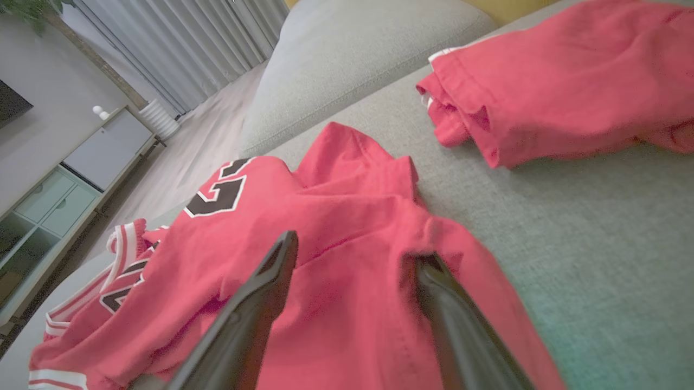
how far away is pixel <620, 245> from the camera in this shot
Give it in inches.
Answer: The z-distance from the camera to pixel <620, 245> is 4.3 inches.
Let me know the depth of pixel <479, 135>. Give it in inches.
Answer: Seen from the camera, pixel <479, 135> lies at a depth of 5.7 inches.
Check which of pixel <103, 18> and pixel <88, 335> is farther from the camera.
Answer: Measured from the camera, the farther of pixel <103, 18> and pixel <88, 335> is pixel <103, 18>.
